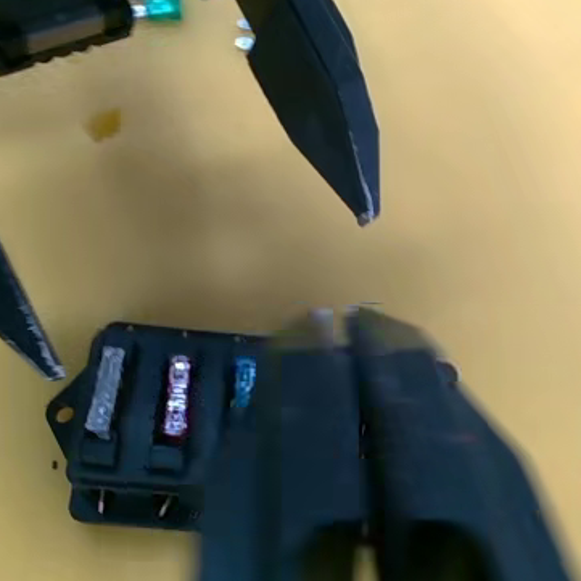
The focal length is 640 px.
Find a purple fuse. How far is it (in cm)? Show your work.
Location: (179, 370)
Edges: (173, 440), (179, 356)
Apparent size = √((179 − 173)² + (440 − 356)²) = 84 px
Actual size ≈ 2.0 cm
Depth = focal length × actual size ÷ apparent size = 640 × 2.0 ÷ 84 = 15.2 cm
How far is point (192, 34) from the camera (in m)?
0.220
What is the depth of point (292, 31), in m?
0.141
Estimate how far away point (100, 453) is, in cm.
13.9
